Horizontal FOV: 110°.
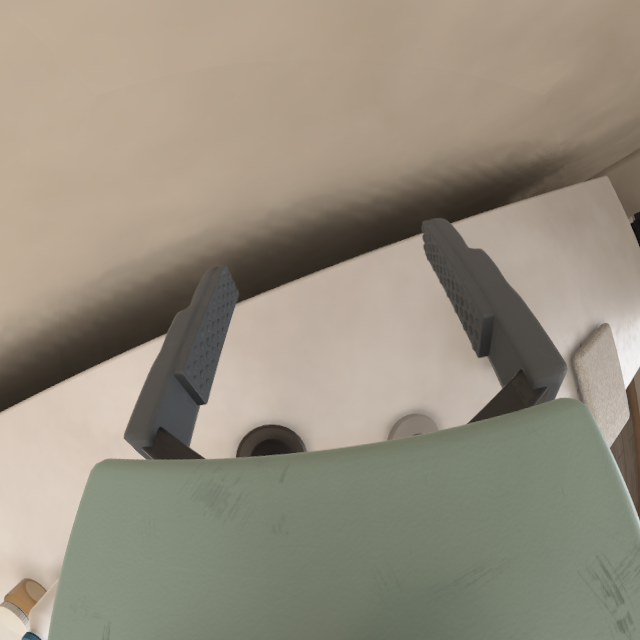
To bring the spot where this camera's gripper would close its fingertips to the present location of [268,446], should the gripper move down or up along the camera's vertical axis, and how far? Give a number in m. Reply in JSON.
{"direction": "down", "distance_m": 0.202}

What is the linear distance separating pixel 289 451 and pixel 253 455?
5.2cm

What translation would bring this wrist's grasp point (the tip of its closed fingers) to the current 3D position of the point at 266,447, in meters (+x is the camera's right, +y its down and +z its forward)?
(-0.077, 0.203, 0.304)

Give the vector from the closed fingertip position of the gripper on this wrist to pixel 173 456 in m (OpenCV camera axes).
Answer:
(-0.036, 0.057, -0.065)

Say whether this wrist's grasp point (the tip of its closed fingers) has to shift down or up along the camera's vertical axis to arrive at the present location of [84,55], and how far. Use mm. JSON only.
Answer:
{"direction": "up", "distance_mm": 154}

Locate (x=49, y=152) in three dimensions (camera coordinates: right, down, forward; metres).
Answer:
(-0.231, -0.143, 0.191)

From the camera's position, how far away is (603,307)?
72.1 cm

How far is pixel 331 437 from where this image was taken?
496 millimetres

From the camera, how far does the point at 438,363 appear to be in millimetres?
559

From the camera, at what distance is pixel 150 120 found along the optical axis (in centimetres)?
23.1

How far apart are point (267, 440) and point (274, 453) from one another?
0.033 m

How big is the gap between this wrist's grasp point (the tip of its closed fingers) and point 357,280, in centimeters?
42.3

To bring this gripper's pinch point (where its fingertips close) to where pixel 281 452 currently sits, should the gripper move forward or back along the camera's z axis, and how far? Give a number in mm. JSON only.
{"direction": "forward", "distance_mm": 300}

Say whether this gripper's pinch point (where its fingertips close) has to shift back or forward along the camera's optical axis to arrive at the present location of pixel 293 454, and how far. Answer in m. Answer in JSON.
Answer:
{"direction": "back", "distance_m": 0.088}

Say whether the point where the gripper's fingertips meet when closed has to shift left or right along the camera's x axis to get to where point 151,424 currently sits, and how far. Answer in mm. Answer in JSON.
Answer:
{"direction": "left", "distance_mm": 44}

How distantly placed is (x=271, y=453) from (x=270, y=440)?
0.096 ft

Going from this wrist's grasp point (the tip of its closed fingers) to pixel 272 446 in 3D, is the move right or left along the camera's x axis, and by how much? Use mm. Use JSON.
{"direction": "left", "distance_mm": 69}

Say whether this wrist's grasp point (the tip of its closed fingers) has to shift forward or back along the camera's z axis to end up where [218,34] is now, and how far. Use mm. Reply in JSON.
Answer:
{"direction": "forward", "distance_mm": 44}

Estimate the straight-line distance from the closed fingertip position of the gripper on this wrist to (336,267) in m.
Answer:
0.418

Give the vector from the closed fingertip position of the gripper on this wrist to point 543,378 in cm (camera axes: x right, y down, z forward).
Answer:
(4.3, 3.7, -7.6)
